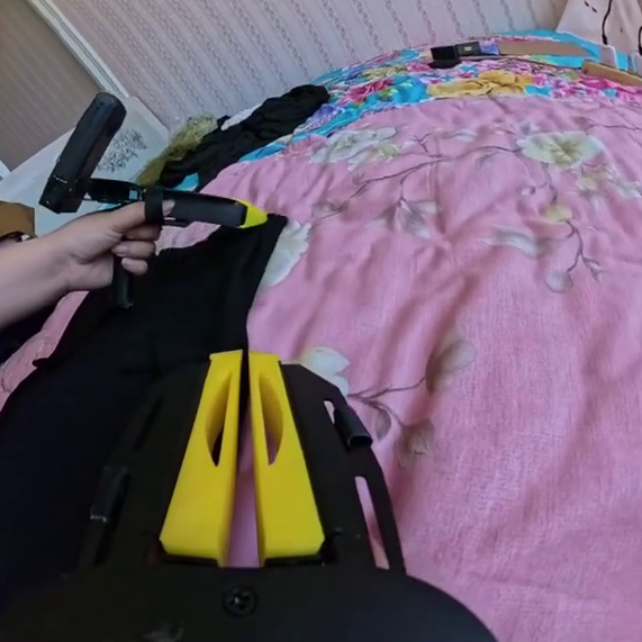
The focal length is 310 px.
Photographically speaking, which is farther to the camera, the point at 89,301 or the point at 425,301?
the point at 89,301

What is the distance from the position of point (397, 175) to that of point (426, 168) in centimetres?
2.6

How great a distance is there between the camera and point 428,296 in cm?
16.5

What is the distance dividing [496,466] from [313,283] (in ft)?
0.494

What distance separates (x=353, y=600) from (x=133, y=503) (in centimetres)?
5.0

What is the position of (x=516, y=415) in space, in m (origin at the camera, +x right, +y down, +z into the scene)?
(0.073, 0.031, 0.102)

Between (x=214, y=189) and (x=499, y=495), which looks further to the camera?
(x=214, y=189)

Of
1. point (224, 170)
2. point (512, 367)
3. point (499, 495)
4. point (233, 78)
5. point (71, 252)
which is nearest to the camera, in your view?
point (499, 495)

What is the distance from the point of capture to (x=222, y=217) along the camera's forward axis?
10.29 inches

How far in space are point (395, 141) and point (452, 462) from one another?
31.5 cm

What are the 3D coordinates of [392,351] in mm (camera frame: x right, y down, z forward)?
(34, 14, 149)

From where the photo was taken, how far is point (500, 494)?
85 mm

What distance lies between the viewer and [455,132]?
28.3cm

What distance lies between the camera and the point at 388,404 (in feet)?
0.423

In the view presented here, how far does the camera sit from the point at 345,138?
35.6cm

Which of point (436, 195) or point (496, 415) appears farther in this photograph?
point (436, 195)

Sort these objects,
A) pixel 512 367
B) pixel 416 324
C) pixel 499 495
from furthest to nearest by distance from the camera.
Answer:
pixel 416 324 → pixel 512 367 → pixel 499 495

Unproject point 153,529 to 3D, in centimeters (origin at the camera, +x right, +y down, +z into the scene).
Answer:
(-3.3, 4.3, 4.9)

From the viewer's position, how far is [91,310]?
346 millimetres

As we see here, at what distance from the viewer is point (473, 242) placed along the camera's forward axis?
17.8cm

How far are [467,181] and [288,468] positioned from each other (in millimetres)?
232

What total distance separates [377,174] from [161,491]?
0.941ft

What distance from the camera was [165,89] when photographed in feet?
4.082
